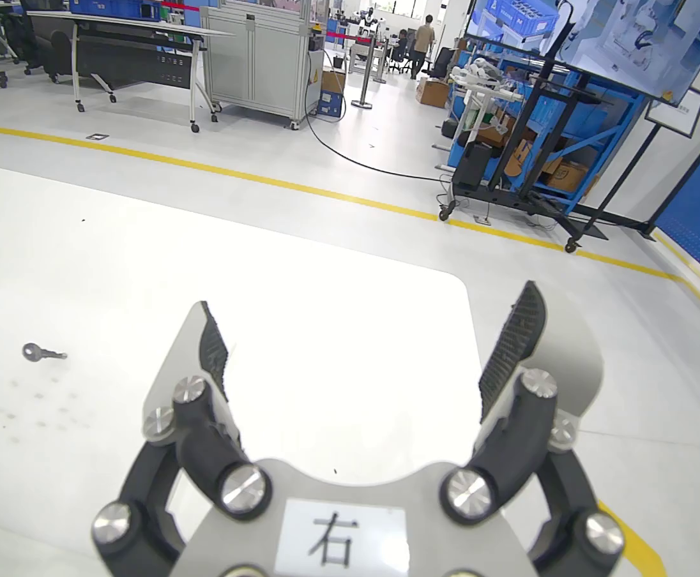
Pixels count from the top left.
[request] What's the depth to the small flat grey metal key at (x=36, y=353)? In metres, please.
[reply] around 0.26 metres
[request] What's the depth to the point at (x=667, y=63)? In metres, please.
[reply] around 1.51 metres
[request] What's the depth to the point at (x=234, y=286)? In metres, please.
[reply] around 0.39 metres
[request] What's the depth to the point at (x=326, y=382)? In metres, please.
[reply] around 0.32 metres
